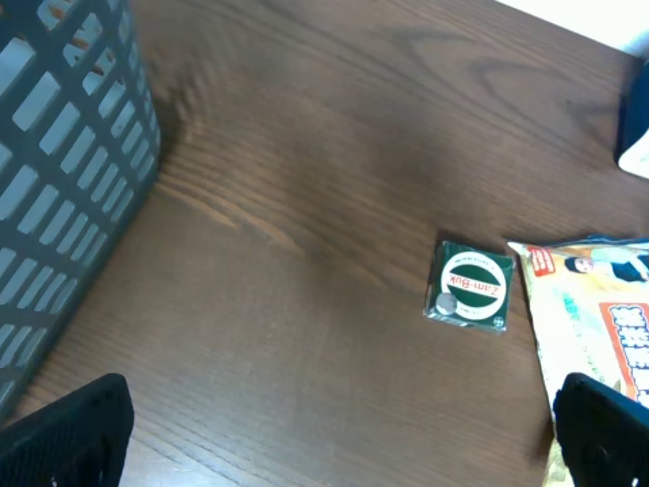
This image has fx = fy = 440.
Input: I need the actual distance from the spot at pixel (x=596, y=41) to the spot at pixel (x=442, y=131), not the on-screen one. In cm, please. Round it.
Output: 23 centimetres
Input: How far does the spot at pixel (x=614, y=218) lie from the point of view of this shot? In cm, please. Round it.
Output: 41 centimetres
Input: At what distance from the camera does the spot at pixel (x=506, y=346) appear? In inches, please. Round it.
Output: 14 inches
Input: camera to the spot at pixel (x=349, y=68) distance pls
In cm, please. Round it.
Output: 44 centimetres
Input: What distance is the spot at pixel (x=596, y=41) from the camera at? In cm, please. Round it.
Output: 47 centimetres
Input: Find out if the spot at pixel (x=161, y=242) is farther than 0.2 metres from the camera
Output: Yes
